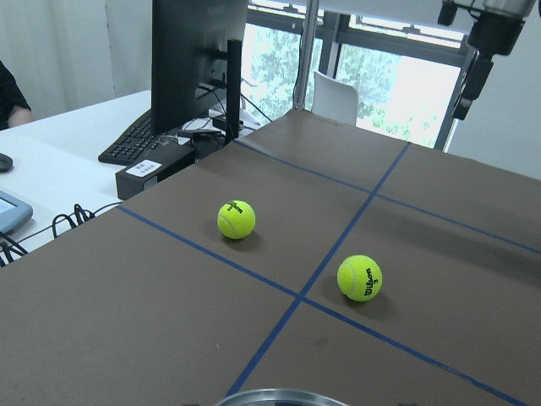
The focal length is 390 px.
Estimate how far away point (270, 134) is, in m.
1.34
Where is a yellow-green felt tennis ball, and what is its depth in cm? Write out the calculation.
Position in the image: (235, 215)
Endpoints: (217, 219), (255, 219)
Size in pixels = 255 − 217 = 38 px
True size ≈ 7.3 cm
Distance = focal length × true size ÷ size in pixels = 390 × 7.3 ÷ 38 = 74.9 cm
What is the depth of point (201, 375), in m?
0.50
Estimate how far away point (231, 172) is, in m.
1.04
